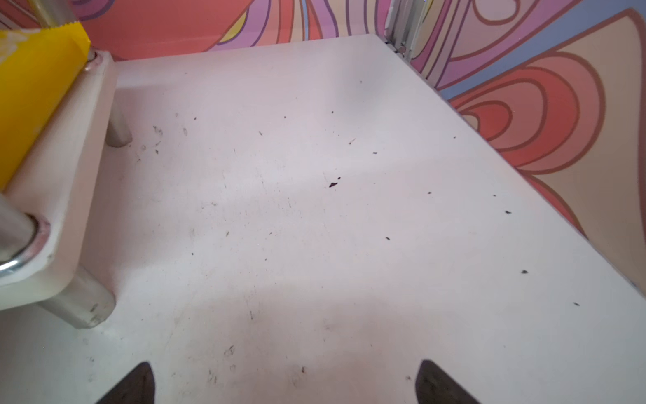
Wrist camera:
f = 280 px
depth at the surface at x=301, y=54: 40 cm.
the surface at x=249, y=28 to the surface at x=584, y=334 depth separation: 21 cm.
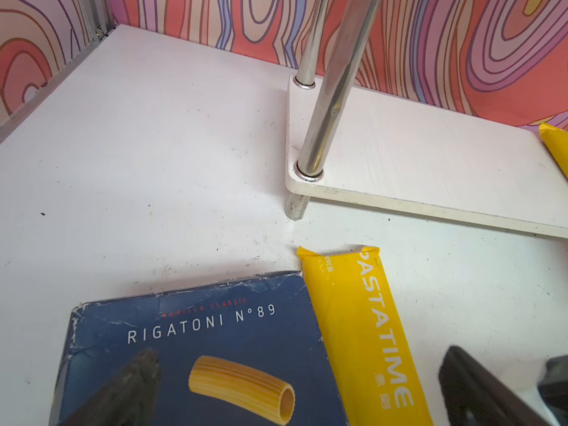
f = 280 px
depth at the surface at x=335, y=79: 20 cm.
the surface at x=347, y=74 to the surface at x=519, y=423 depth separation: 14 cm.
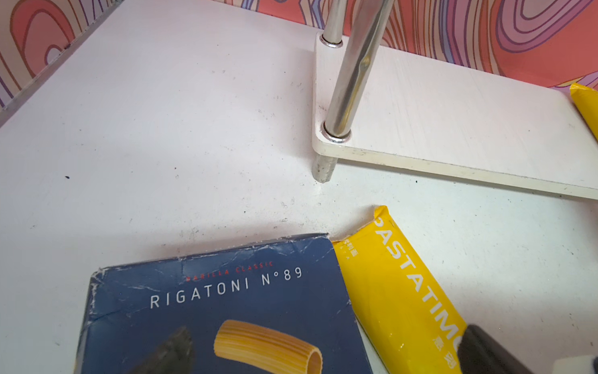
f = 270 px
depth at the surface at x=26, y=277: 22 cm.
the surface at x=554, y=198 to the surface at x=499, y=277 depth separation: 9 cm.
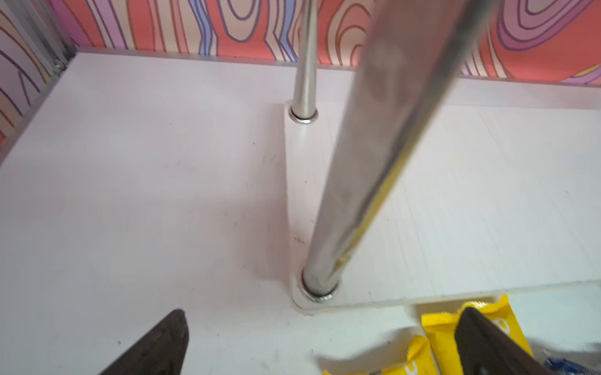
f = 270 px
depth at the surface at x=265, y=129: 36 cm.
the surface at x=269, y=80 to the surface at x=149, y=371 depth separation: 33 cm.
